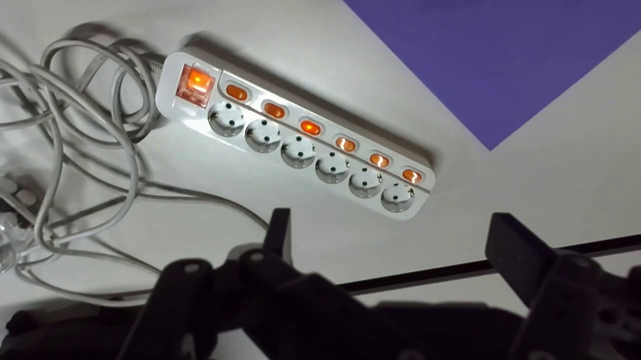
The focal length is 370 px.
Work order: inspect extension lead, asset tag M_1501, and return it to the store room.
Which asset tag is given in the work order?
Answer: M_1501
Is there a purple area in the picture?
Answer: Yes, there is a purple area at the upper right.
Distance of the dark strip at (425,274) from the lens (centimetres)?
Answer: 52.7
Which is nearer to us in this shot, the surface at (141,278) or the surface at (203,61)?
Answer: surface at (203,61)
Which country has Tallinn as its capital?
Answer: Tallinn is the capital of Estonia.
how far past the surface at (369,199) is the surface at (626,245), depth-wise
Report lengths in centimetres.
Answer: 6.7
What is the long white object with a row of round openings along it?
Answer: A power strip
Checking: how far is the surface at (169,36) from my camera right now (centimetres)?
Answer: 38.8
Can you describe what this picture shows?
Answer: A white power strip with orange switches lies on a pale surface beside a tangle of grey cable, with a purple area at the upper right and dark gripper fingers at the bottom.
